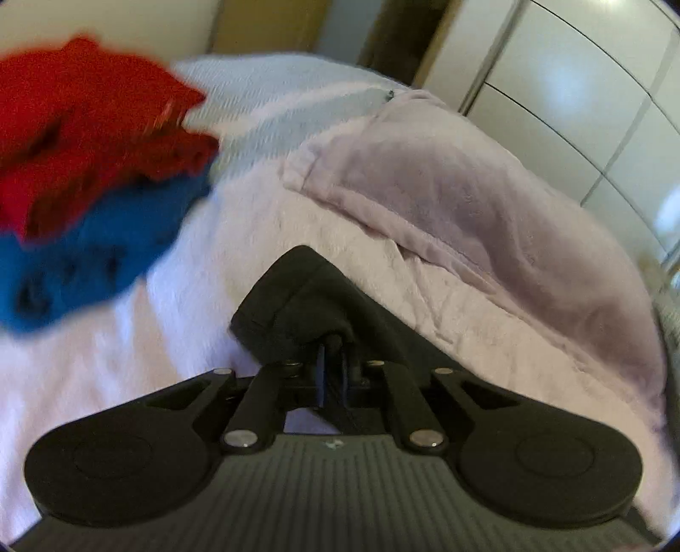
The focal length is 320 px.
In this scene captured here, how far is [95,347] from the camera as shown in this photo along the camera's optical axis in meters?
0.14

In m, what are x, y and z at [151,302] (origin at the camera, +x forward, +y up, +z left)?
(0.170, -0.015, 0.117)

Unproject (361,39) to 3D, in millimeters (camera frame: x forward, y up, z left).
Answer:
(1874, 1785, -142)

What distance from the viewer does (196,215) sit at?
0.721 ft

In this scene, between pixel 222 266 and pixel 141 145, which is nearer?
pixel 141 145

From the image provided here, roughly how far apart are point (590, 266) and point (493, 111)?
4.860 ft

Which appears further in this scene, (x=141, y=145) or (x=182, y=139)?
(x=182, y=139)

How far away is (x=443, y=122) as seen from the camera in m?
0.32

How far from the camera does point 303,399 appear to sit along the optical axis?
9.8 cm

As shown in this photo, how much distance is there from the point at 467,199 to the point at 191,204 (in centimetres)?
25.6

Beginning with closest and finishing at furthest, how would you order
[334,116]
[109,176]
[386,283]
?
[109,176] → [386,283] → [334,116]

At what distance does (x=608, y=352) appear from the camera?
326 mm

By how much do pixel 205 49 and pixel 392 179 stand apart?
1486 mm

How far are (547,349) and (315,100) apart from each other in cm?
39.9

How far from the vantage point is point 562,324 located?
1.042 ft

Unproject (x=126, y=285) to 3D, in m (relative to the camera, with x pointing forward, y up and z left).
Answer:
(0.170, -0.004, 0.138)

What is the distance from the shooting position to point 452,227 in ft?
1.00

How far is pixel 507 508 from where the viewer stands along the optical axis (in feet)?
0.13

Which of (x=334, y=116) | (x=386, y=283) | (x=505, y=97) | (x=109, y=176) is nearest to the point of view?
(x=109, y=176)

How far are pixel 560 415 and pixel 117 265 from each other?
22.8cm

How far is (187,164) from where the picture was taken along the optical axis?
19.6 cm

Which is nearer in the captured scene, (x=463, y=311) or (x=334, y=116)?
(x=463, y=311)

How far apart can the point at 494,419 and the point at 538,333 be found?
0.29 metres
